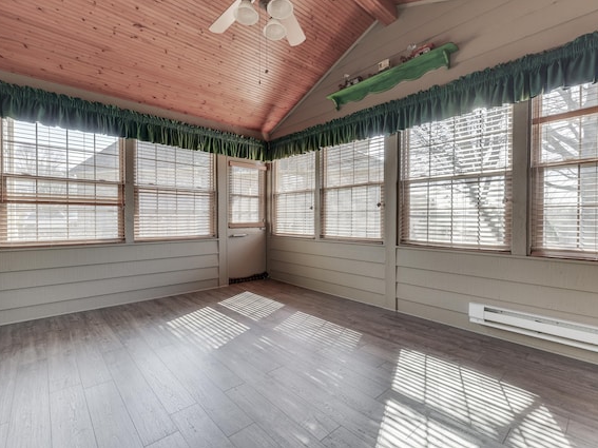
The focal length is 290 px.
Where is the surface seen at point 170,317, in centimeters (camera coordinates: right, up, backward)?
(-158, -114, -344)

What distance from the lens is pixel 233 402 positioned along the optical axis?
74.8 inches

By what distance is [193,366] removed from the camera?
7.71 feet

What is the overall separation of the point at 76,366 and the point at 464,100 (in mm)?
4325

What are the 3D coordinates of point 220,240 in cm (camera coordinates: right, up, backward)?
(-137, -29, -496)

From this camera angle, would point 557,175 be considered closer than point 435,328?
Yes

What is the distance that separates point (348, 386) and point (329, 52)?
4136mm

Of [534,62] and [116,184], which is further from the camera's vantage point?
[116,184]

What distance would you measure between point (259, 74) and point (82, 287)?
3779 mm

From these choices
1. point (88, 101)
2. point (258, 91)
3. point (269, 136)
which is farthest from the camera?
point (269, 136)

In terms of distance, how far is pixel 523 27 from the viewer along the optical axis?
2719 mm

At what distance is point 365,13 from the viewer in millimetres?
3751

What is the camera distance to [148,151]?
4169 millimetres

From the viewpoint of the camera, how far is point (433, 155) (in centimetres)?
340

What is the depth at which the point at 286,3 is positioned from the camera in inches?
83.8

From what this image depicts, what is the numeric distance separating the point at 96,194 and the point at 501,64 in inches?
190

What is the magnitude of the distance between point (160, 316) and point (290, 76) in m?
3.82

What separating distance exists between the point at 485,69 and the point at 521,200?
1323 mm

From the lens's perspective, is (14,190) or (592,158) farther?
(14,190)

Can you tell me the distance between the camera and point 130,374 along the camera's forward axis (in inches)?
86.5

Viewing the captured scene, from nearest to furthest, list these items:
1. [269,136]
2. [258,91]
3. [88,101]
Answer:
1. [88,101]
2. [258,91]
3. [269,136]

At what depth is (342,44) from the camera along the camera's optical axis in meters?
4.04

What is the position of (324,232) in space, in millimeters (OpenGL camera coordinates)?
(398, -137, -4663)
